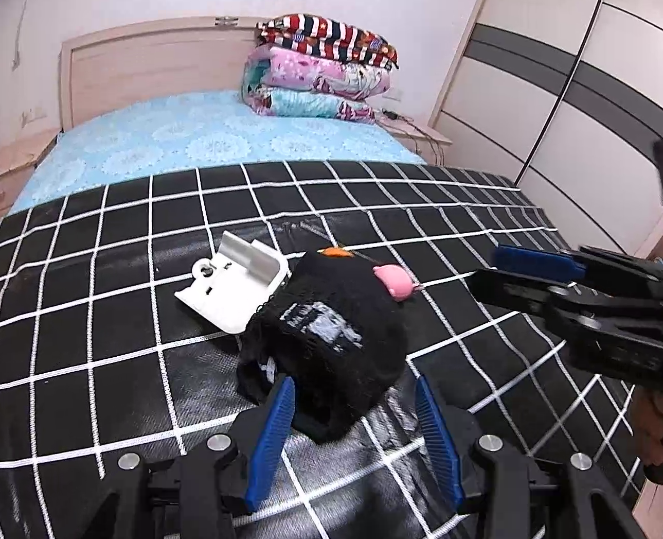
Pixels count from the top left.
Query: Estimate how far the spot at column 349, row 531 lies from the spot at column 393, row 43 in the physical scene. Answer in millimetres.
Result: Straight line: 2216 mm.
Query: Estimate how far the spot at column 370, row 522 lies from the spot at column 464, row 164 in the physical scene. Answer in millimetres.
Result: Straight line: 2251 mm.
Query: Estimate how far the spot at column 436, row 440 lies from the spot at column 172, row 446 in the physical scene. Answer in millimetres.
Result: Straight line: 125 mm.
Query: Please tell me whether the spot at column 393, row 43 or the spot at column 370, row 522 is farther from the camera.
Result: I'd go with the spot at column 393, row 43.
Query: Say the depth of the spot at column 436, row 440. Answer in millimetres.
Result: The depth is 77 mm.
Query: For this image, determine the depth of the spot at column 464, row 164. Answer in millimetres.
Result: About 1989 mm.
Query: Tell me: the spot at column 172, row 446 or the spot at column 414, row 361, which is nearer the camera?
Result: That's the spot at column 172, row 446.
